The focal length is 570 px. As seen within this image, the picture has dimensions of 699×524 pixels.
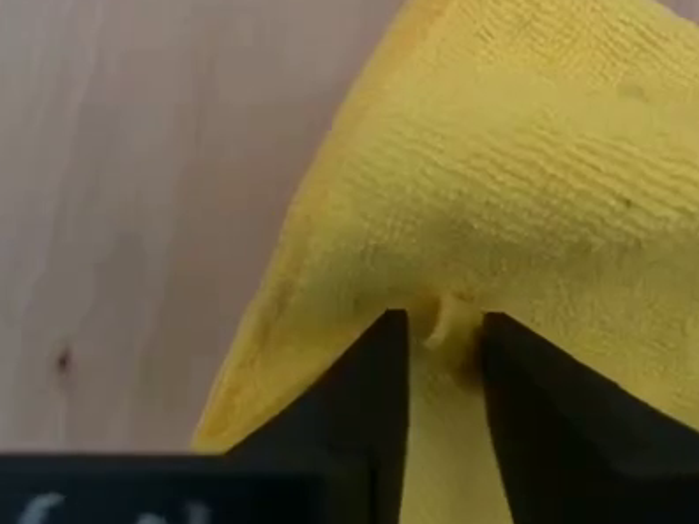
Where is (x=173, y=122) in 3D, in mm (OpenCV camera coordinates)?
(-35, -28, 118)

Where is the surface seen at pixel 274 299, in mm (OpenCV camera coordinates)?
(-13, 7, 103)

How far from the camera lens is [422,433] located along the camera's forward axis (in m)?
0.10

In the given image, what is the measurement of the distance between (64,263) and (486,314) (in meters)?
0.09

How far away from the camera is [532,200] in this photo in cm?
8.8

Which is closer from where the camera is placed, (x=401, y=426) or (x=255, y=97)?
(x=401, y=426)

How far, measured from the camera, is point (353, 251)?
9.7cm

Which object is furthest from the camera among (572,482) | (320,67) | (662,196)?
(320,67)

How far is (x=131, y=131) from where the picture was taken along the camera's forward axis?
0.12 meters

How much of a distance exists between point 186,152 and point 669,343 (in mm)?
99

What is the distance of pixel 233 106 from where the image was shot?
117mm

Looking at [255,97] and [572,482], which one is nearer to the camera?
[572,482]

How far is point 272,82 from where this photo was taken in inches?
4.60

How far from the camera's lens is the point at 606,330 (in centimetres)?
9.8

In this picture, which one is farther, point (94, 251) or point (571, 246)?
point (94, 251)

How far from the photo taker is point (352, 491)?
5.7 centimetres

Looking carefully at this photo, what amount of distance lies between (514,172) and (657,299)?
3.5 centimetres

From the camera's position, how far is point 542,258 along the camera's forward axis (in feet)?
0.30

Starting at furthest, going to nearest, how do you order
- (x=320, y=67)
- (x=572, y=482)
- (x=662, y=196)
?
(x=320, y=67), (x=662, y=196), (x=572, y=482)

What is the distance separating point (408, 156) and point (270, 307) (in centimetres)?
3.7

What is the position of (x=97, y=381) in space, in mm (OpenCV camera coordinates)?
(-51, 25, 121)

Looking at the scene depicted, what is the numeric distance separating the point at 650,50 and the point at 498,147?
0.04 meters

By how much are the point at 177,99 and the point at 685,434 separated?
0.10 m
